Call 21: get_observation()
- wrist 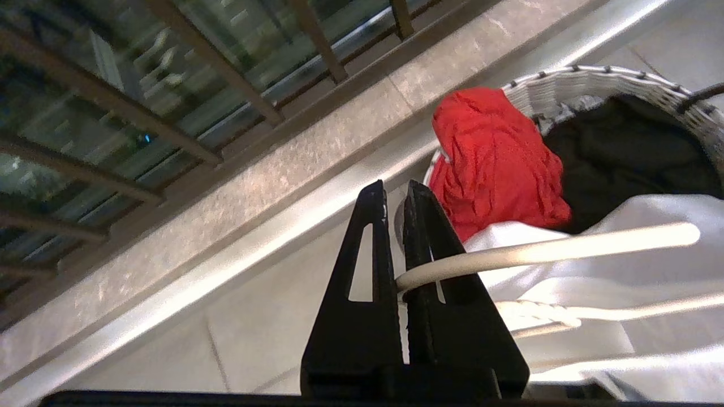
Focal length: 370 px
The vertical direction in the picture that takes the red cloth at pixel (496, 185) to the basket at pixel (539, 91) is up.
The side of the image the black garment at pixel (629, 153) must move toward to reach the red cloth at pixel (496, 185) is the left.
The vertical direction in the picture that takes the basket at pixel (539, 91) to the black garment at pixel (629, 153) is down.
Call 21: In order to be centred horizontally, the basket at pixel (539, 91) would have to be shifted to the left.
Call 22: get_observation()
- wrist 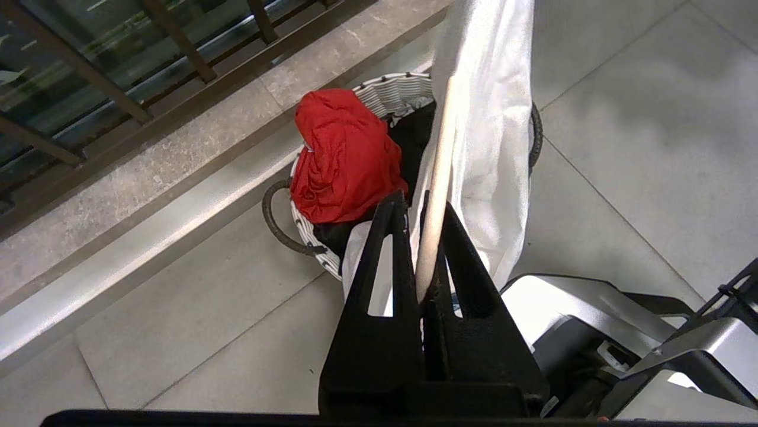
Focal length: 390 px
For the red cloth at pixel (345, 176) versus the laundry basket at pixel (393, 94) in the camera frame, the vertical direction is down.
